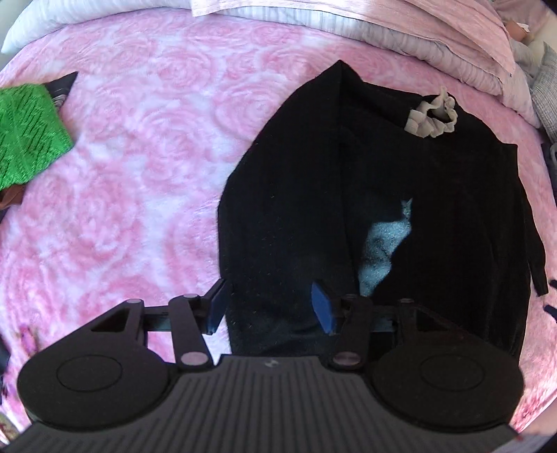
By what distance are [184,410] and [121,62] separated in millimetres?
538

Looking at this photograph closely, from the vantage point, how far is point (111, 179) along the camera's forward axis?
30.0 cm

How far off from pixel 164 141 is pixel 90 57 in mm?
337

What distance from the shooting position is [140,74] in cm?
35.2

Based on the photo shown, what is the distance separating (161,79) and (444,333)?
45.8cm

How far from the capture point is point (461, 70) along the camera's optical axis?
0.35m

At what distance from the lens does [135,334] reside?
0.07 meters

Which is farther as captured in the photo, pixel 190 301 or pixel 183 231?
pixel 183 231

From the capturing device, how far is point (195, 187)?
0.30 m

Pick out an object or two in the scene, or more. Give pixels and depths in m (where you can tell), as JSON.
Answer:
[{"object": "pink blanket", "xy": [146, 156], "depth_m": 0.312}, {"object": "black garment", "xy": [436, 167]}]

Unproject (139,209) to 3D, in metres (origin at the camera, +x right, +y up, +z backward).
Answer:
(-0.162, 0.021, -0.292)

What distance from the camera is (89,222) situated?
0.907 ft

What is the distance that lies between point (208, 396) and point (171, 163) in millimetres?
306

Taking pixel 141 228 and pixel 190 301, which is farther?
pixel 141 228

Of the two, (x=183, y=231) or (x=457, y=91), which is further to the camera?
(x=457, y=91)

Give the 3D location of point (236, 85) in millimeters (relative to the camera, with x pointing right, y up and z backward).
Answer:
(-53, 213, -351)

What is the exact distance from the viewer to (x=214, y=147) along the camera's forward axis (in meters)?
0.31

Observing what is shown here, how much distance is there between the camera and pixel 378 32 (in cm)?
34.1
